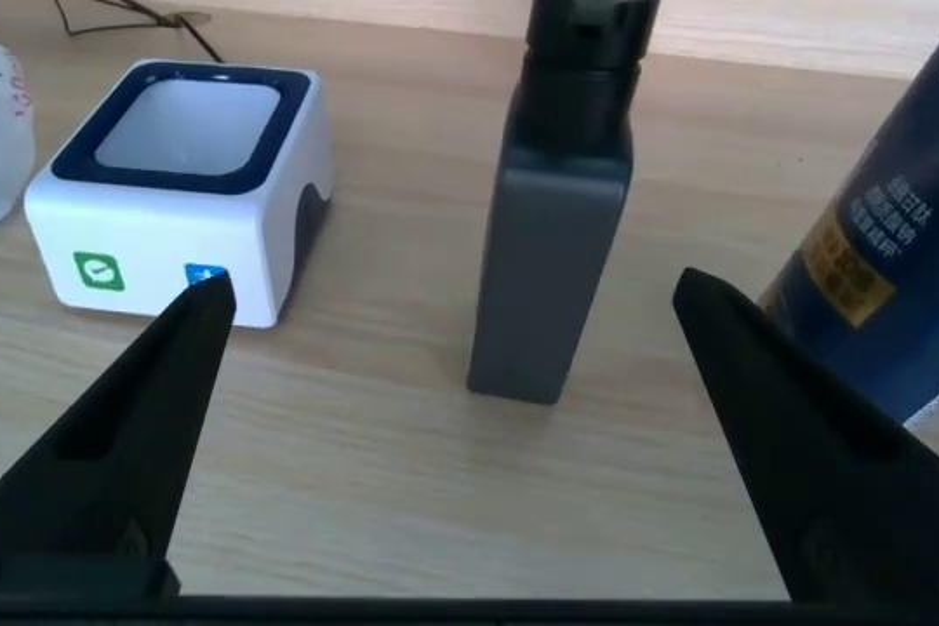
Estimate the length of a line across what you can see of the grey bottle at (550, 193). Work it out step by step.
Real span ~ 3.3 cm
Edge pixels: (496, 184), (623, 206)
Span in pixels = sqrt((623 - 496)**2 + (206 - 184)**2) = 129 px
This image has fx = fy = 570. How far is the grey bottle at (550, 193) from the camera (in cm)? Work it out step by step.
Depth = focal length * real span / span in pixels = 570 * 3.3 / 129 = 14.6 cm
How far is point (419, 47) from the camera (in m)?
0.46
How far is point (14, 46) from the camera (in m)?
0.45
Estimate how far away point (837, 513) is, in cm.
7.6
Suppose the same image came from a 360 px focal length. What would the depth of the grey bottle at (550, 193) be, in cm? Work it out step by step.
Depth = focal length * real span / span in pixels = 360 * 3.3 / 129 = 9.2 cm
